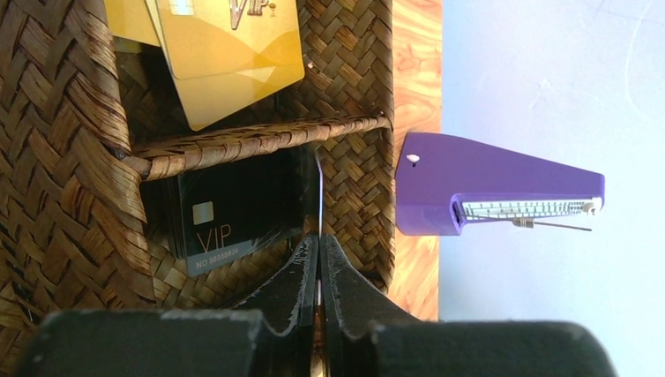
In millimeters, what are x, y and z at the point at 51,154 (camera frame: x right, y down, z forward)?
(-64, -8, 85)

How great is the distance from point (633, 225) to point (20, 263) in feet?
2.233

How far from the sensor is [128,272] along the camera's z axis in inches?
3.19

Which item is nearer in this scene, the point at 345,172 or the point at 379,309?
the point at 379,309

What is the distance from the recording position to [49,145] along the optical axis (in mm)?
85

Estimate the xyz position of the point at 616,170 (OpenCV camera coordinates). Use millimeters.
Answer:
(399, -25, 543)

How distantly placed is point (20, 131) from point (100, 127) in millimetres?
35

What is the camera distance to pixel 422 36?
491mm

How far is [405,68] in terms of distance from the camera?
1.455 ft

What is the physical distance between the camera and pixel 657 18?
0.489 m

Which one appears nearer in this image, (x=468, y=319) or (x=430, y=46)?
(x=430, y=46)

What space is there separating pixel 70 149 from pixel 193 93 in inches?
2.79

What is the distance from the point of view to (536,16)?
21.52 inches

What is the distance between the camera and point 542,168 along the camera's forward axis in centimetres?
38.7

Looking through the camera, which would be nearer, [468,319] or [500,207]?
[500,207]

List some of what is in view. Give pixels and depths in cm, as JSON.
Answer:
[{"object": "purple metronome", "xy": [489, 190], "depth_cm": 39.4}, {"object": "brown woven tray", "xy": [31, 159], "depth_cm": 9.1}, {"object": "black VIP card", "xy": [225, 222], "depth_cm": 17.3}]

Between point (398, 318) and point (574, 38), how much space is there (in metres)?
0.603

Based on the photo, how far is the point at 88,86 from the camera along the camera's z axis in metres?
0.074
